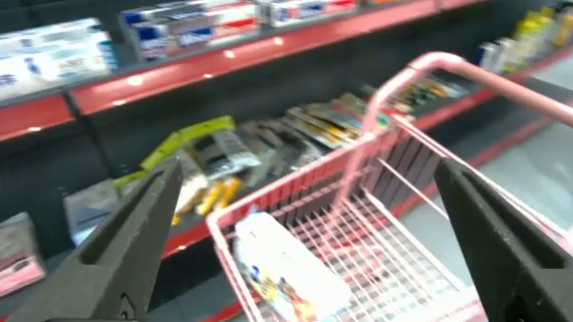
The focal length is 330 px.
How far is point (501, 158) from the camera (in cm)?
163.5
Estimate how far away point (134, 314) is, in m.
0.087
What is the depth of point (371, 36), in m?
1.140
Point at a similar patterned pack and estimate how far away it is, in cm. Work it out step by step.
Location: (288, 271)
Endpoints: (242, 220), (330, 319)
Apparent size = √((330 - 242)² + (319 - 220)²) = 132 px
Actual size ≈ 21.7 cm
Depth = focal length · actual size / apparent size = 330 · 21.7 / 132 = 54.2 cm
